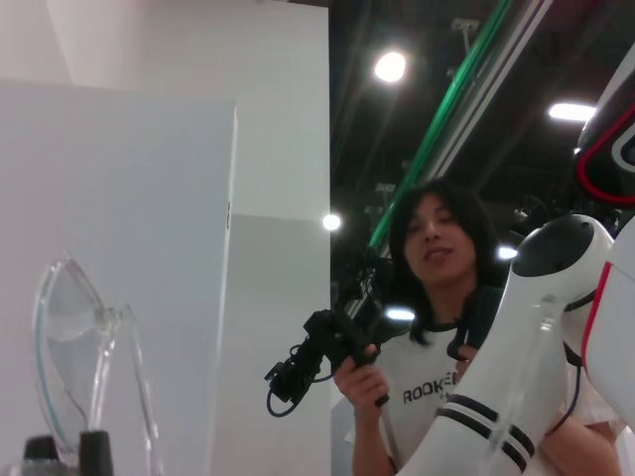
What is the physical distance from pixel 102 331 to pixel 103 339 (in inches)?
0.43

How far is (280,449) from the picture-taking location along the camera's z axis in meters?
1.728

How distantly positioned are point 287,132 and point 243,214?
401 mm

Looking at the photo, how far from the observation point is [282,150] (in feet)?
7.280

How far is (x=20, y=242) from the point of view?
0.826 metres

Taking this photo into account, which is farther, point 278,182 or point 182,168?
point 278,182

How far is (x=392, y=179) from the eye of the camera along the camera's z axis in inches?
204.35

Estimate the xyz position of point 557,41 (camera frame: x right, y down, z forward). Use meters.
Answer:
(1.461, -1.189, 3.627)

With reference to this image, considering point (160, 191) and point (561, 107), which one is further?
point (561, 107)

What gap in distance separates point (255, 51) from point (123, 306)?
182.0 centimetres

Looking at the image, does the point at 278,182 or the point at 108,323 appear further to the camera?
the point at 278,182

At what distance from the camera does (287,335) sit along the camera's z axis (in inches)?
74.50

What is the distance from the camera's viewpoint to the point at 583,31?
3.534 m

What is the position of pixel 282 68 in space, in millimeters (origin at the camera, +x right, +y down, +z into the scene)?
(-114, -683, 2404)

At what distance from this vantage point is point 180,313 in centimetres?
82.0

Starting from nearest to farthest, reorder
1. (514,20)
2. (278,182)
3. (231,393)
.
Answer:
(231,393)
(278,182)
(514,20)

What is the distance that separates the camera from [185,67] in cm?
231.5

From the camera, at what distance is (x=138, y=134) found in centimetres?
93.5

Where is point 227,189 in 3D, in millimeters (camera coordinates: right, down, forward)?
(-127, -78, 923)

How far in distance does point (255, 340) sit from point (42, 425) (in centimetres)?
115.5

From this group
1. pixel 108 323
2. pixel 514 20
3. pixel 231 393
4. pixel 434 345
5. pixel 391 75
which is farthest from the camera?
pixel 391 75

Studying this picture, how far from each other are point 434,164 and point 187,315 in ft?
11.069

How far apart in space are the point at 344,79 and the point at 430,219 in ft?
11.077
